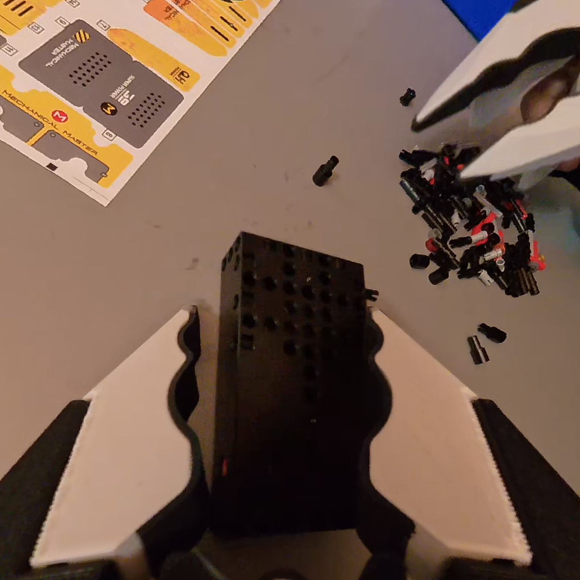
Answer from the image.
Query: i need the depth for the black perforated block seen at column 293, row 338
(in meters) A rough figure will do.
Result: 0.14 m.
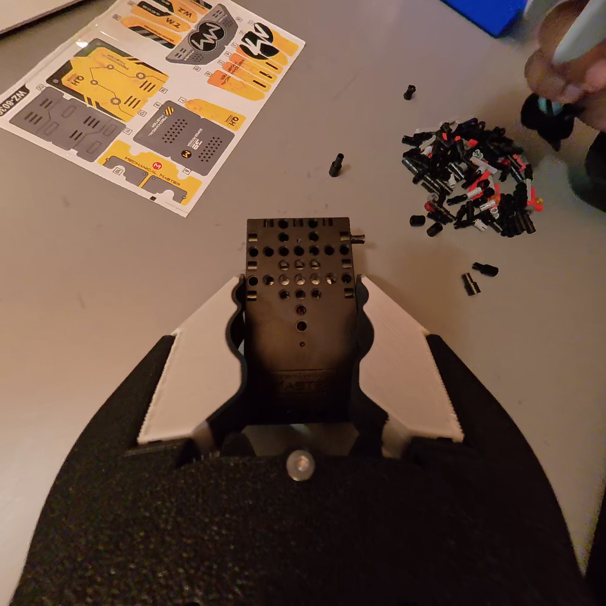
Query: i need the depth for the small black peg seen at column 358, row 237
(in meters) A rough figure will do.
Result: 0.15 m.
